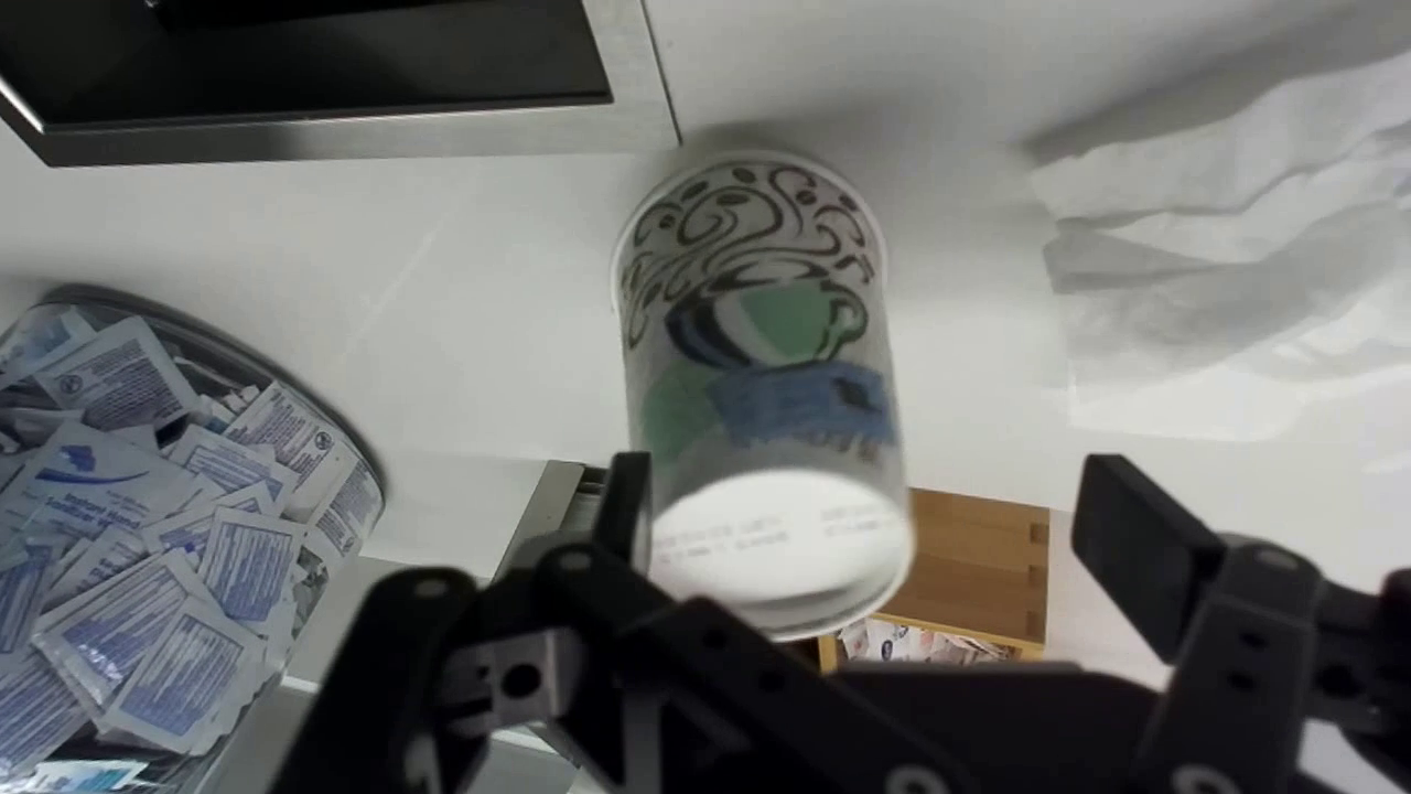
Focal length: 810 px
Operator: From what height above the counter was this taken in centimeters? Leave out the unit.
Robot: 20.0
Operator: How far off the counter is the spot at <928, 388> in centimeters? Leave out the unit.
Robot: 0.0
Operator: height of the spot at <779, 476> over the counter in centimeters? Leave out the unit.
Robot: 10.9
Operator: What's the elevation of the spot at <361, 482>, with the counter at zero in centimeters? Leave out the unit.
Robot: 2.1
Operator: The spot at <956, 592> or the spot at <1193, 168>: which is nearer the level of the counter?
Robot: spot at <1193, 168>
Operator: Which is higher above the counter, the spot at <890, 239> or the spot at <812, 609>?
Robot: spot at <812, 609>
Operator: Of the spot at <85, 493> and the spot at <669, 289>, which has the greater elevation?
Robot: spot at <85, 493>
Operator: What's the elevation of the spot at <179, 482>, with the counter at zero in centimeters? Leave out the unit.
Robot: 7.8
